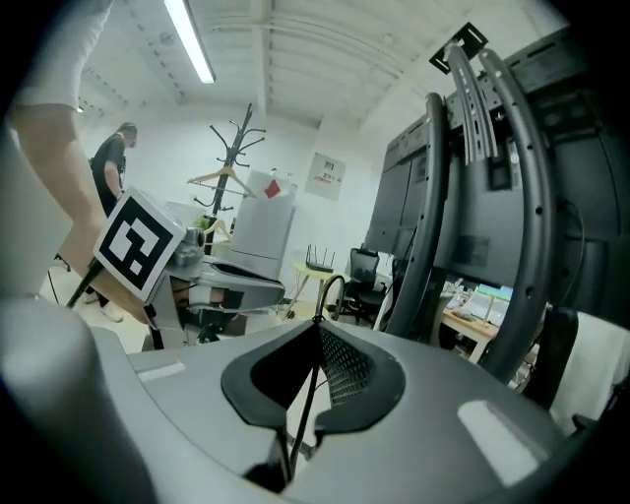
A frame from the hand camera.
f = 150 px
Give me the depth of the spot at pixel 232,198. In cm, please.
182.7
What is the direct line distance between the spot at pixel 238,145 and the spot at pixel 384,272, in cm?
243.8
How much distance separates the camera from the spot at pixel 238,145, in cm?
79.4
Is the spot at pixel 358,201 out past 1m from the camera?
Yes.
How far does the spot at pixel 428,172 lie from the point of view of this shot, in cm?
26.2
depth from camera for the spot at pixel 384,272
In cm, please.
229.0
